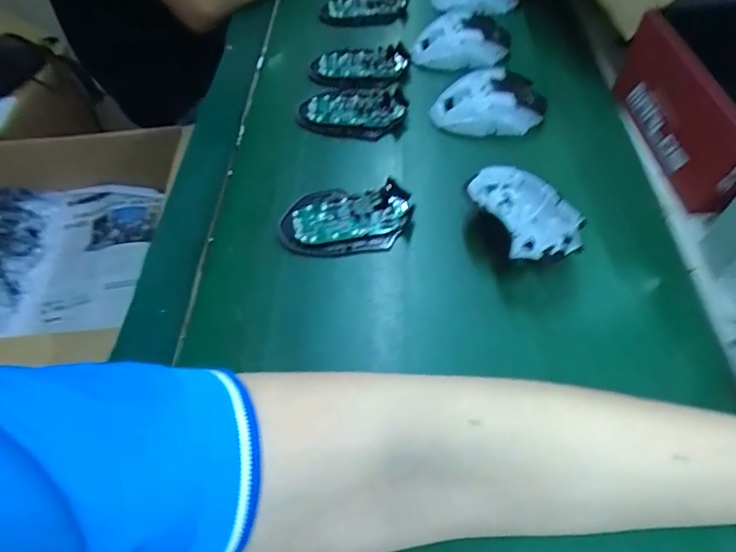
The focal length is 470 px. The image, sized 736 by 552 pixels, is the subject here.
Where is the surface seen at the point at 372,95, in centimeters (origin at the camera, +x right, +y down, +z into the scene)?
(0.5, -19.2, 50.3)

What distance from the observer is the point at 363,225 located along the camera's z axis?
16.17 inches

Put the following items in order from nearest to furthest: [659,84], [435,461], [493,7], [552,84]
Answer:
[435,461] < [659,84] < [552,84] < [493,7]

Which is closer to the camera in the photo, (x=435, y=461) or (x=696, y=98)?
(x=435, y=461)

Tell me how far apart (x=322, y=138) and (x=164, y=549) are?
432 millimetres

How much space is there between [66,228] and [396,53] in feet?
2.163

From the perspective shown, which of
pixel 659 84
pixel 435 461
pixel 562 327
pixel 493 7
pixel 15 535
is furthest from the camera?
pixel 493 7

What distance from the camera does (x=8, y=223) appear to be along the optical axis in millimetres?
810

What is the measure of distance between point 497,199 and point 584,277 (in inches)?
3.80

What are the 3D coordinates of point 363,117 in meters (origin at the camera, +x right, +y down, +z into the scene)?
(-0.005, -0.166, 0.493)

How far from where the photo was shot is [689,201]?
40.5 cm

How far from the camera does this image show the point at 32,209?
2.766 ft

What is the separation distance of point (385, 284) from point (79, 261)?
672mm

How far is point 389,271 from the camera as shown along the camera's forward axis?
0.398m

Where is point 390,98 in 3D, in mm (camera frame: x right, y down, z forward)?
(23, -187, 496)

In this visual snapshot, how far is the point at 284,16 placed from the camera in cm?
63.9

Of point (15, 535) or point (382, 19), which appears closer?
point (15, 535)

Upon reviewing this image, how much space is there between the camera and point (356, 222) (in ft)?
1.352

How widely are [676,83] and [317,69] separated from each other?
366mm

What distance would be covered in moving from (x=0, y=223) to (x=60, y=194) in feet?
0.344

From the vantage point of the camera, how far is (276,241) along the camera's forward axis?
42.1 centimetres

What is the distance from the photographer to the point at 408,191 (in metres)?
0.437

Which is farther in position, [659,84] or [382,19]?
[382,19]
